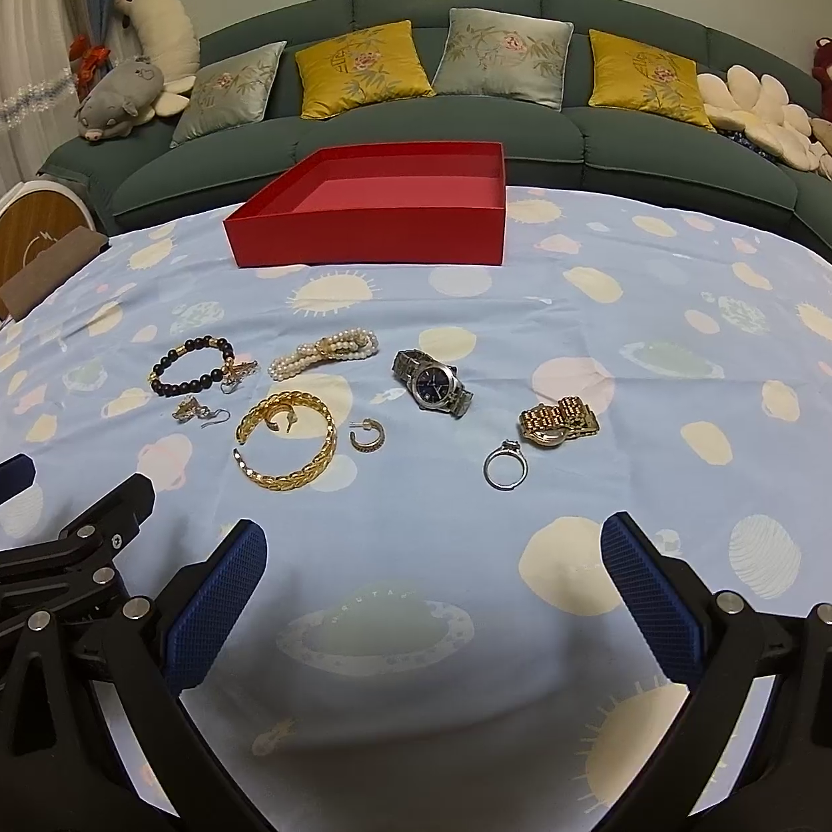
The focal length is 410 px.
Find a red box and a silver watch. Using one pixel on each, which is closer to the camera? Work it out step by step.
Red box: at (457, 184), depth ≈ 44.4 cm
Silver watch: at (435, 385), depth ≈ 21.3 cm
Compare the depths: 21.3 < 44.4
Closer to the camera: silver watch
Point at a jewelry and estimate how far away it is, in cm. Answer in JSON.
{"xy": [350, 343], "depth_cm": 24.1}
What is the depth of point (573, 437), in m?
0.196
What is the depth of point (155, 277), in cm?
35.2
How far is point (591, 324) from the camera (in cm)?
25.5
